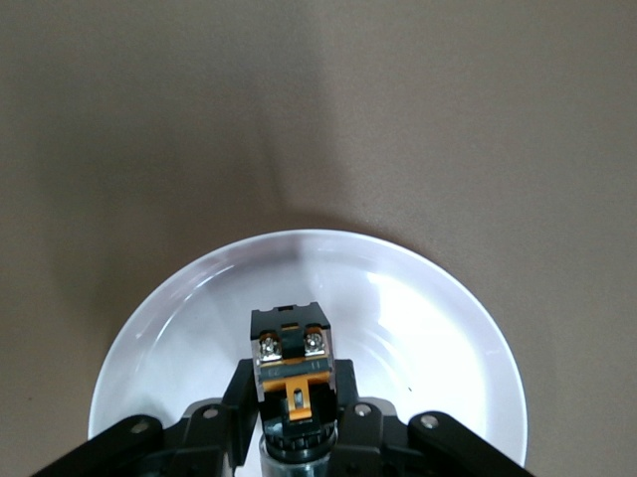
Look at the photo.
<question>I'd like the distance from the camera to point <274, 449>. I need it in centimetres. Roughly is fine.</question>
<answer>13</answer>
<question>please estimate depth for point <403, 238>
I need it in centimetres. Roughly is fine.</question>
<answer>17</answer>
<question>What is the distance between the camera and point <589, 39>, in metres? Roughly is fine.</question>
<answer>0.16</answer>
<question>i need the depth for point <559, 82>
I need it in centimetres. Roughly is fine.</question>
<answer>16</answer>
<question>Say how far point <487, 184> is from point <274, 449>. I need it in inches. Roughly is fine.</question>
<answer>5</answer>
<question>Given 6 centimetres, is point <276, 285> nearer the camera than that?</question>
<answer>No</answer>
